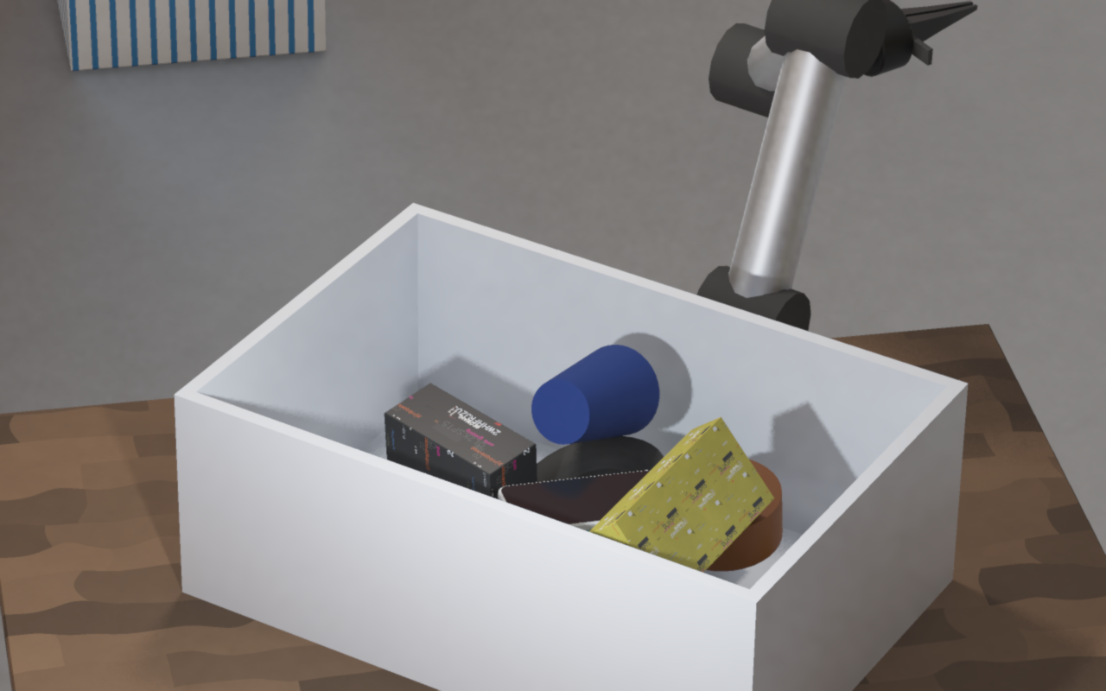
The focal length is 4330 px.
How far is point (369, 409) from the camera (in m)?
4.223
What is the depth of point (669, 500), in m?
3.813
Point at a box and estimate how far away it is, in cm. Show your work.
Position in the image: (690, 500)
Edges: (651, 470), (727, 546)
Apparent span = sqrt((727 - 651)**2 + (546 - 470)**2) = 107 px
Real span ~ 9.6 cm
Distance from the camera = focal length * real span / apparent span = 4330 * 9.6 / 107 = 388.5 cm
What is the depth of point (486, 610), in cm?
383.5
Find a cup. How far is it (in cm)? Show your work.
Position in the image: (598, 397)
Edges: (573, 364), (618, 435)
Apparent span = sqrt((618 - 573)**2 + (435 - 364)**2) = 84 px
Real span ~ 8.1 cm
Distance from the camera = focal length * real span / apparent span = 4330 * 8.1 / 84 = 417.5 cm
